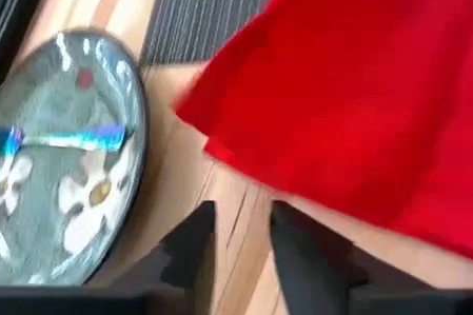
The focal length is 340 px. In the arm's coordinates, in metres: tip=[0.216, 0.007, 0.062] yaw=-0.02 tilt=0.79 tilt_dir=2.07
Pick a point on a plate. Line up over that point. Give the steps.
Plate: at (57, 163)
Where the gripper would land: (295, 233)
Error right in the picture ≈ -0.180 m
Error up in the picture ≈ 0.060 m
Picture right, in the arm's axes = (cos(yaw), sin(yaw)) = (cos(-0.02), sin(-0.02)) = (1.000, -0.020)
Picture up, in the arm's axes = (-sin(yaw), cos(yaw)) = (0.020, 1.000)
Move = error right × picture right + error up × picture up = -0.180 × (1.000, -0.020) + 0.060 × (0.020, 1.000) = (-0.179, 0.064) m
Target = tip + move = (0.216, 0.007) + (-0.179, 0.064) = (0.037, 0.071) m
Length of the move = √((-0.179)² + 0.064²) = 0.190 m
Lined up already (within 0.02 m)? 0.190 ≥ 0.02, so no
